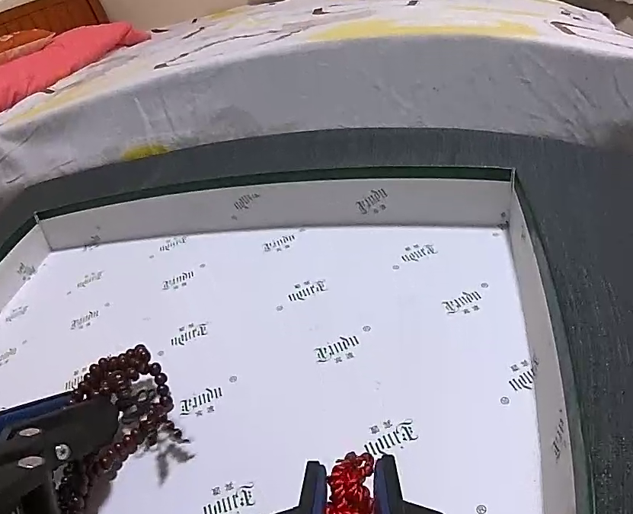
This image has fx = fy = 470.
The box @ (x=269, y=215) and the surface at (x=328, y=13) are 0.737 m apart.
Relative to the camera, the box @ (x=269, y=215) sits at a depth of 0.273 m.
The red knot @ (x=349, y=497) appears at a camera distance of 0.105 m.
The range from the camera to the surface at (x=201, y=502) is 0.139 m.
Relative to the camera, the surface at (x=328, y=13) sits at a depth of 0.842 m.
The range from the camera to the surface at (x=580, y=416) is 0.109 m.
